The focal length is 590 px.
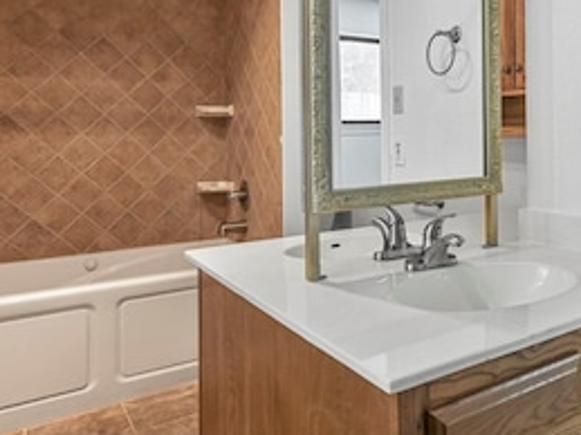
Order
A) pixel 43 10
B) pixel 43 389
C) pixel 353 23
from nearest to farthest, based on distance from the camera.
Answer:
1. pixel 353 23
2. pixel 43 389
3. pixel 43 10

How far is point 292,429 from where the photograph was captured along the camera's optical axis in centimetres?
123

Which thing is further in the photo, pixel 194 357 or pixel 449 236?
pixel 194 357

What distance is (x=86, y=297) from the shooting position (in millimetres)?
2829

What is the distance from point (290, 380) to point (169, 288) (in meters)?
1.81

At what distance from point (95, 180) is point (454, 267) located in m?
2.72

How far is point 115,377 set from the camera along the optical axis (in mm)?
2941

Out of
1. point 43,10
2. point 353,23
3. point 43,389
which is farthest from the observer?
point 43,10

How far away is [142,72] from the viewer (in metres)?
3.77

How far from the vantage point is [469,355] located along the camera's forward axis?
0.93 m

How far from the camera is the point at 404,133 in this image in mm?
1632

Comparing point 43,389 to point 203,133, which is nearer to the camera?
point 43,389

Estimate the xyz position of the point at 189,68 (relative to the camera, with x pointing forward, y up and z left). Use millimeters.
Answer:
(3851, 955, 599)

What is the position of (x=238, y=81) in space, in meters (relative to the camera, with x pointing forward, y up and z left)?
(3.68, 0.84, 0.29)

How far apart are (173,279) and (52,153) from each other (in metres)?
1.24

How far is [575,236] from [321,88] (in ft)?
2.68

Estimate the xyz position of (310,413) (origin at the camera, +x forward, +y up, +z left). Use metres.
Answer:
(1.15, -0.35, -0.05)

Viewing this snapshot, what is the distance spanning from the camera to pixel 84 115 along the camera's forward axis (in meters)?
3.69

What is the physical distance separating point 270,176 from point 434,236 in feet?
5.94

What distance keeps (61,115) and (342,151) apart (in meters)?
2.57

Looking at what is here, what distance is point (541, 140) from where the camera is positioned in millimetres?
1655

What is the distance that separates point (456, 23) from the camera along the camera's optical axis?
1669 mm

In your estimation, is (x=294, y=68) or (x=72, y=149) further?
(x=72, y=149)
